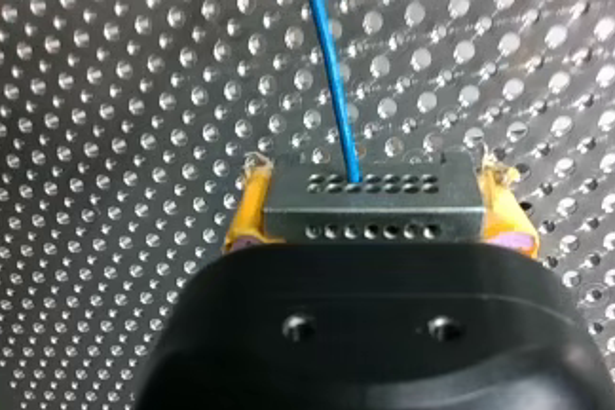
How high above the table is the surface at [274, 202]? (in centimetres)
17.4
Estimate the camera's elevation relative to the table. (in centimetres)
27.8
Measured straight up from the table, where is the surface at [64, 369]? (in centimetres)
0.0
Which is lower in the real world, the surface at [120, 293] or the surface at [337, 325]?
surface at [120, 293]
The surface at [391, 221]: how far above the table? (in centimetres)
17.2
